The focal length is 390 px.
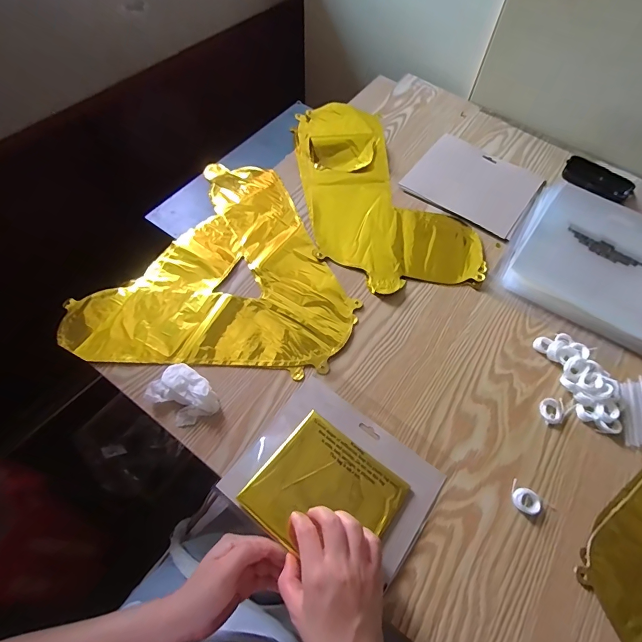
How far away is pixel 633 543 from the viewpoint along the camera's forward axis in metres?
0.421

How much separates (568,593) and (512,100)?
789 millimetres

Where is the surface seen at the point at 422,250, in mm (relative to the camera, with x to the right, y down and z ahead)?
(155, -108, 594)

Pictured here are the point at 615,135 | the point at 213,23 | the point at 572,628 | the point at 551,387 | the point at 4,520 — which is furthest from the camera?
the point at 213,23

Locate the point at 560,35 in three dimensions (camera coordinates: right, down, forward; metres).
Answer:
(0.394, -0.469, 0.639)

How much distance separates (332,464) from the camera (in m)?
0.431

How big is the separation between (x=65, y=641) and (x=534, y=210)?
78.3cm

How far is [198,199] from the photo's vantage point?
68.1cm

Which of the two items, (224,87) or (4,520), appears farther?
(224,87)

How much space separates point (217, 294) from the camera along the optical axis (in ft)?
1.794

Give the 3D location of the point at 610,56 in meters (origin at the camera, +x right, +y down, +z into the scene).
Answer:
(0.463, -0.422, 0.621)

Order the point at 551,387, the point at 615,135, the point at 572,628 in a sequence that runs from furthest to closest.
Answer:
the point at 615,135 > the point at 551,387 > the point at 572,628

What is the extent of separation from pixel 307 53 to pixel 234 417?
101.3 cm

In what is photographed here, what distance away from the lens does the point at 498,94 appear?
748 mm

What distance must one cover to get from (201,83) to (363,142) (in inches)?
25.07

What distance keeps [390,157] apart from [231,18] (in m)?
0.726

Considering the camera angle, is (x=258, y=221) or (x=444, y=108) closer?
(x=258, y=221)

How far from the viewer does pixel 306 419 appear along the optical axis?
46.0cm

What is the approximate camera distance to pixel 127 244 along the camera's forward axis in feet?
3.845

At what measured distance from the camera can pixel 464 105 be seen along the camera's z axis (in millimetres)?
782

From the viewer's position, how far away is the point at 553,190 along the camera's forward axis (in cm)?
64.3

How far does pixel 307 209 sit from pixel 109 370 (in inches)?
14.69

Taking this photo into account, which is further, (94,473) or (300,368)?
(94,473)
